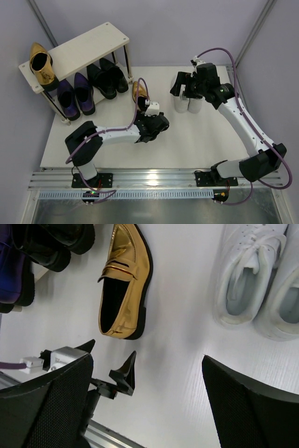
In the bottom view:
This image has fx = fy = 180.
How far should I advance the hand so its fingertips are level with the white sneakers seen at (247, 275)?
About 8.0 inches along the axis.
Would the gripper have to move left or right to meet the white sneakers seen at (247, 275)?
Right for the white sneakers seen at (247, 275).
